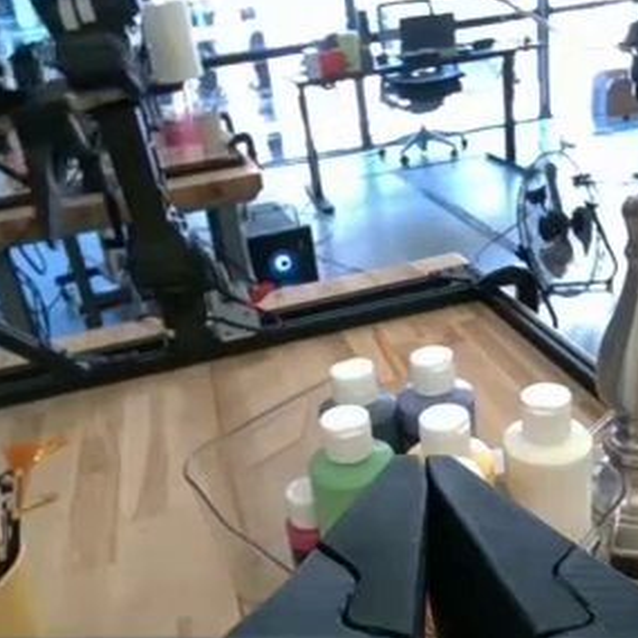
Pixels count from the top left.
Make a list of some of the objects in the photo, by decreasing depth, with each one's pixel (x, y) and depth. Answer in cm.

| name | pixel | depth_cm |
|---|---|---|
| black office chair | [424, 90] | 397.3 |
| black fan | [565, 242] | 259.4 |
| black computer tower | [280, 249] | 197.3 |
| paintbrush | [21, 457] | 71.9 |
| red paint bottle | [303, 533] | 45.4 |
| green paint bottle | [350, 457] | 39.6 |
| white paint bottle | [547, 455] | 39.3 |

